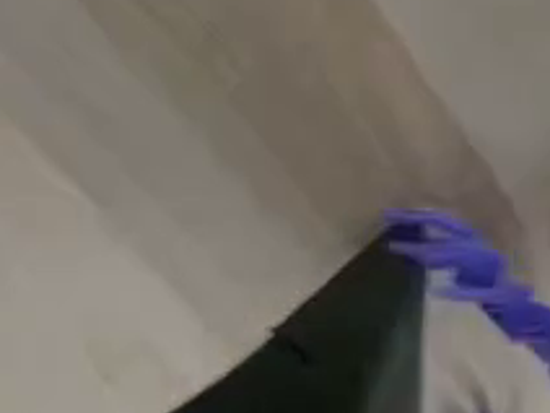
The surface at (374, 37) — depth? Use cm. 9
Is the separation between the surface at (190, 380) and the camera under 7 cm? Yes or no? No
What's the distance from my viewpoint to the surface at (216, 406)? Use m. 0.07
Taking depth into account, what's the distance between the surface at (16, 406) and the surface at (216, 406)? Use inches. 3
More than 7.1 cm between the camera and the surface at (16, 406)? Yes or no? Yes
